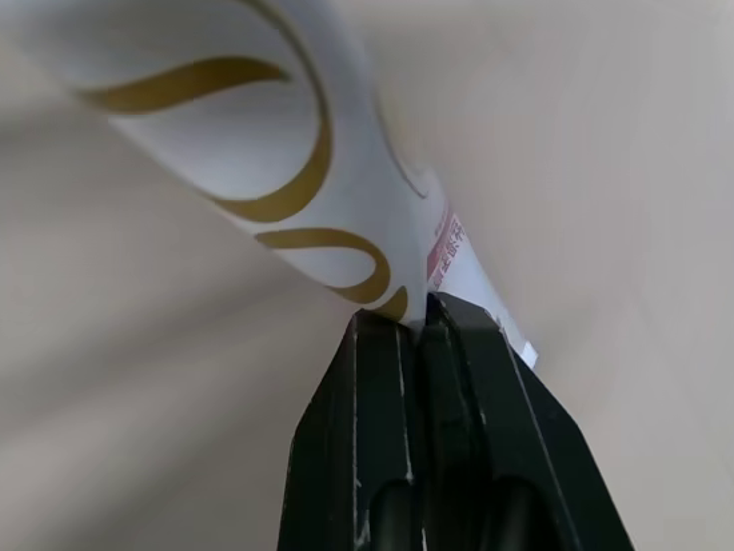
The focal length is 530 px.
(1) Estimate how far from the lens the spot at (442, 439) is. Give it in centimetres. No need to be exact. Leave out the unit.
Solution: 6
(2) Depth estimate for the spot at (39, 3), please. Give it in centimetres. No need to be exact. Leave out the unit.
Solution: 6
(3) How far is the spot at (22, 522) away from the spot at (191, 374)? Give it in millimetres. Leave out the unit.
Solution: 41
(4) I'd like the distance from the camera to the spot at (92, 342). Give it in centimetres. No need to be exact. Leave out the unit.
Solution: 11
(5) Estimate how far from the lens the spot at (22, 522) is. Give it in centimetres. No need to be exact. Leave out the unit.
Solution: 10
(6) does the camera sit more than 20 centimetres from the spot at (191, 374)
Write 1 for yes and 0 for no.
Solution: 0
